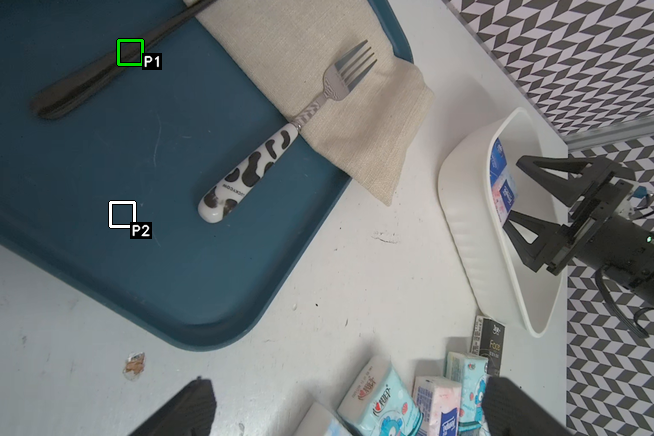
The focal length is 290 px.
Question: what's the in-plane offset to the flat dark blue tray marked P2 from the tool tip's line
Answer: Roughly 11 centimetres to the left and 2 centimetres up.

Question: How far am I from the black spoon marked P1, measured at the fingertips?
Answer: Something like 18 centimetres.

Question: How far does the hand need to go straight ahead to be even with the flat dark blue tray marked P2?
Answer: Estimated 7 centimetres.

